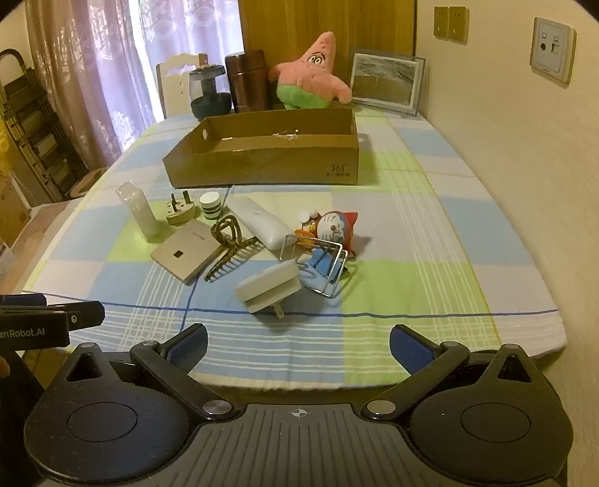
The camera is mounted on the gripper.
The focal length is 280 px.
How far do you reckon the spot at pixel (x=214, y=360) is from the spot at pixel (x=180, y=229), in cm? Just about 20.8 centimetres.
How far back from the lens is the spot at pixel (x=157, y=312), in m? 0.294 metres or so.
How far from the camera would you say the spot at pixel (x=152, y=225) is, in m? Around 0.368 metres.
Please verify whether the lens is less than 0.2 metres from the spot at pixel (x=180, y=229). no
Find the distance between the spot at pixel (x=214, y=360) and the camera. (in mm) The spot at pixel (x=214, y=360) sits about 252 millimetres away.
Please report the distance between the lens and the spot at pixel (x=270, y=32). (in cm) 59.1 centimetres.
